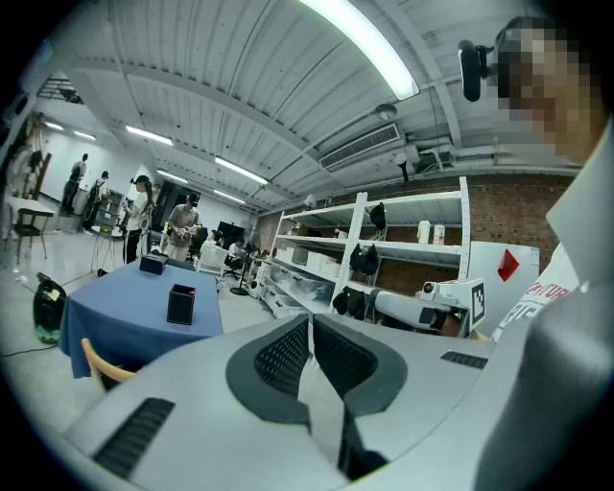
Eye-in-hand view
[INFO] the surface at [209, 125] distance from lens: 1.8 m
[INFO] the surface at [191, 217] ↔ the surface at [243, 257] distance: 2.0 m
[INFO] the surface at [309, 286] or the pen holder near [181, 303] nearer camera: the pen holder near [181, 303]
